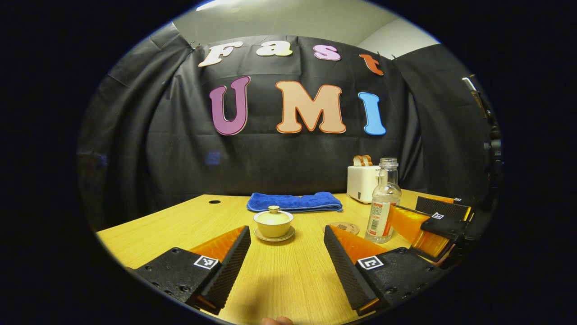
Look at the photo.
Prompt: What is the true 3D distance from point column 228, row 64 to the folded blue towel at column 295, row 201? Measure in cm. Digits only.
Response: 91.6

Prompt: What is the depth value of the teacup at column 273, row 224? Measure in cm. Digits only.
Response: 25.6

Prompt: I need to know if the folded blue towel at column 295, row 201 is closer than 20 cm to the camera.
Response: no

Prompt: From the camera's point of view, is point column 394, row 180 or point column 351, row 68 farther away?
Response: point column 351, row 68

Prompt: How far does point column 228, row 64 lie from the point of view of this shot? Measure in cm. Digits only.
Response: 60.4

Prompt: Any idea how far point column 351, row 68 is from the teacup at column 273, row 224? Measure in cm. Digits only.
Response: 99.5

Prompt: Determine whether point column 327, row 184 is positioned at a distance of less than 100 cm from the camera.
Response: yes

